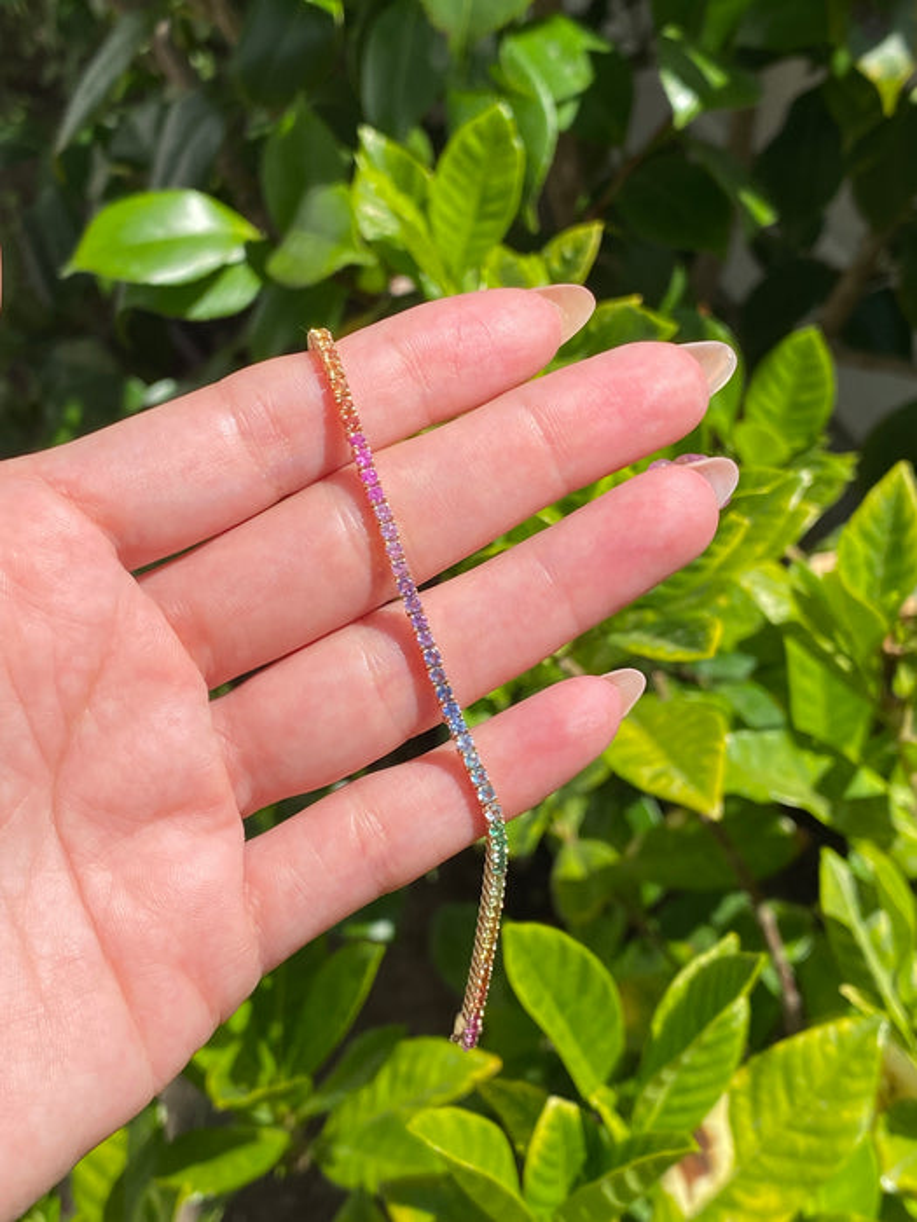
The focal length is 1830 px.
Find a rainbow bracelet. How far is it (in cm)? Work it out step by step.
Position in the image: (441, 690)
Edges: (330, 334), (472, 1046)
Apparent size = √((472 − 330)² + (1046 − 334)²) = 726 px
True size ≈ 10.2 cm
Distance from the camera = focal length × true size ÷ apparent size = 1830 × 10.2 ÷ 726 = 25.7 cm
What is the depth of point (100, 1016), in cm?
24.6
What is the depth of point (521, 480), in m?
0.257
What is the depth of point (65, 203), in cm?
38.3
